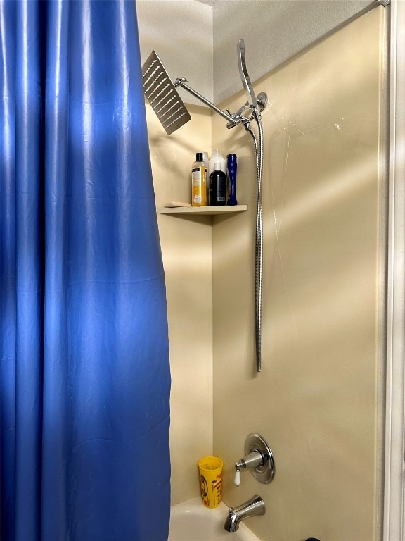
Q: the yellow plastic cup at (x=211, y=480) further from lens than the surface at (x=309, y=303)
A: yep
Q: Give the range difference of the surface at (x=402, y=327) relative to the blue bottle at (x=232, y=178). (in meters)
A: -0.47
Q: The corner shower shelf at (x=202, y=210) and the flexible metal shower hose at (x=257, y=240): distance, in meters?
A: 0.23
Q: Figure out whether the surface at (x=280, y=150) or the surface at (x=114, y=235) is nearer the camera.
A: surface at (x=114, y=235)
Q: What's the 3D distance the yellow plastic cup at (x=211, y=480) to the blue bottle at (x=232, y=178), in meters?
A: 1.08
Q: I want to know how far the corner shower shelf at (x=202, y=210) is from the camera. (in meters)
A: 1.91
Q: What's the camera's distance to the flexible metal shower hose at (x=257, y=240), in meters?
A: 1.82
